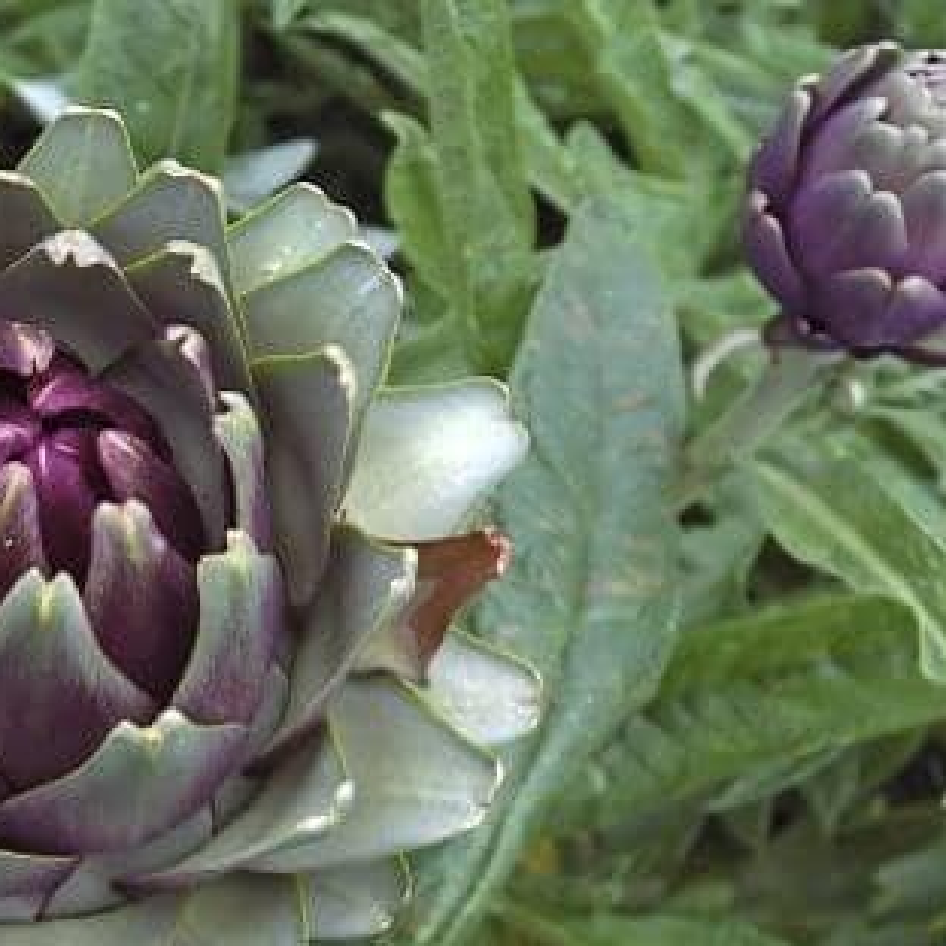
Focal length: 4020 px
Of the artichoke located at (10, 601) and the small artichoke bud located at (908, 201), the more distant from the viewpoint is the small artichoke bud.
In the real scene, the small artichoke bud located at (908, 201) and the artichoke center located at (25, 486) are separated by 6.4 inches, point to point.
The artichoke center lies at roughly 18.5 inches from the camera.
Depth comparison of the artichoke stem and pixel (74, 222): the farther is the artichoke stem.
